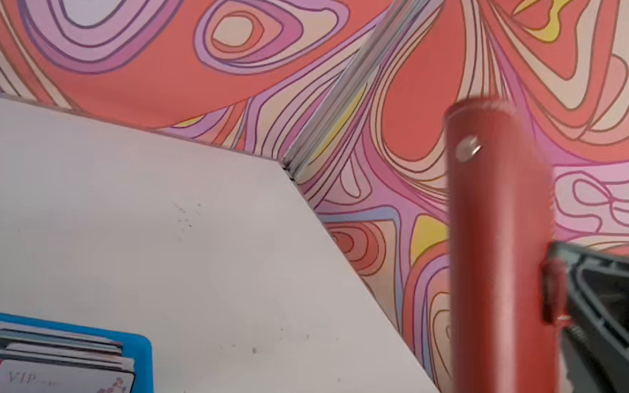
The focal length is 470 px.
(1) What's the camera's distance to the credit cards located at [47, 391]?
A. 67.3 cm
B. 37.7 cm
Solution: B
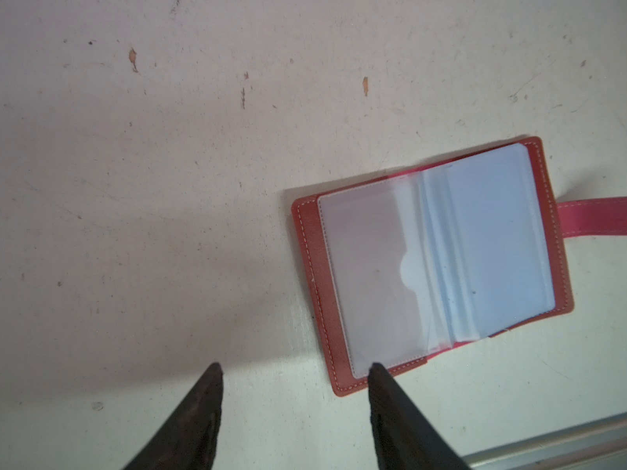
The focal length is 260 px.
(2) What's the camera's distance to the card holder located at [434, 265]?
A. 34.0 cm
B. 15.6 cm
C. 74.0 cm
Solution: B
